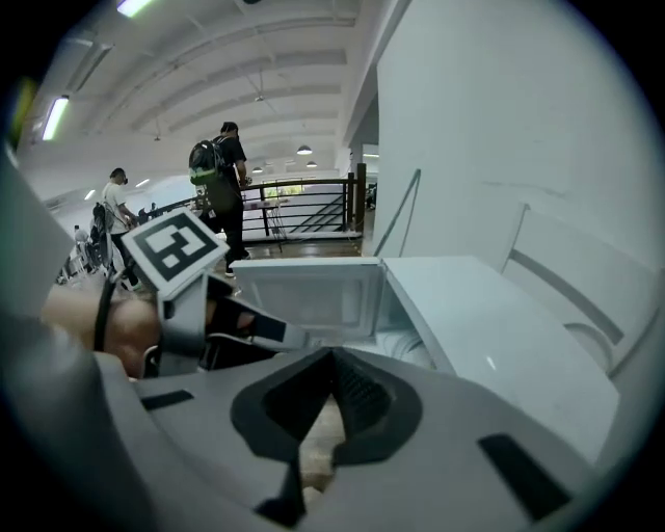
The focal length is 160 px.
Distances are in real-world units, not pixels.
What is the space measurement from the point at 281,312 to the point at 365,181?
2.407 meters

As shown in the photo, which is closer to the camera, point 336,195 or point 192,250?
point 192,250

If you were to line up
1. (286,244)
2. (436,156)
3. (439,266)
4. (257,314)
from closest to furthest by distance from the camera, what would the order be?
(257,314)
(439,266)
(436,156)
(286,244)

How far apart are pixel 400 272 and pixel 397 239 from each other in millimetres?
771

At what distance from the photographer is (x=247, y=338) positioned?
0.375 ft

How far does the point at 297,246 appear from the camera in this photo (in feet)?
7.595

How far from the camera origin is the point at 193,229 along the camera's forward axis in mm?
100

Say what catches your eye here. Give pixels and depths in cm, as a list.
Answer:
- door (312,295): 36.7 cm

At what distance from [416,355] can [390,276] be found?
0.214 meters

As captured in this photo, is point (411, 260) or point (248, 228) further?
point (248, 228)

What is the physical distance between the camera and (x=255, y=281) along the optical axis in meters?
0.344

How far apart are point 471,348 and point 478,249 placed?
41.2cm

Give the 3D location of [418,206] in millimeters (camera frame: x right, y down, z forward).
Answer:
(419, -323, 718)

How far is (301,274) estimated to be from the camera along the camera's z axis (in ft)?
1.098

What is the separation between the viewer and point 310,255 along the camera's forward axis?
2014 millimetres

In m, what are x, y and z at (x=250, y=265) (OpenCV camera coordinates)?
(-0.192, -0.008, 0.327)

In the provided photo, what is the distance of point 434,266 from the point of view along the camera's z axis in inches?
11.72

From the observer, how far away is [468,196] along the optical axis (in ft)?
1.324
